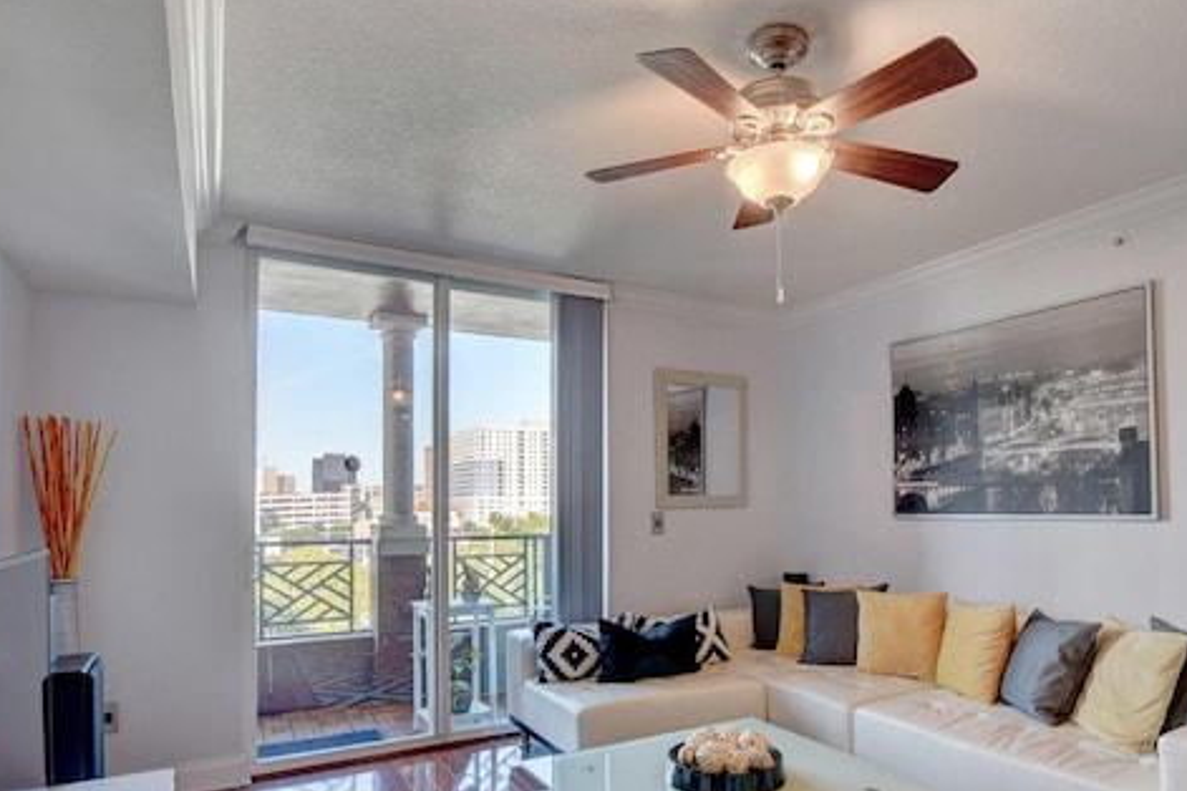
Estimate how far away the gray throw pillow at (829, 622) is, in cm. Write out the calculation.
Edge pixels: (830, 589), (830, 665)
Actual span ≈ 39.8 cm
Span in pixels = 665 - 589 = 76 px
Focal length ≈ 750 px
Distance = focal length * actual span / span in pixels = 750 * 39.8 / 76 = 392.8 cm
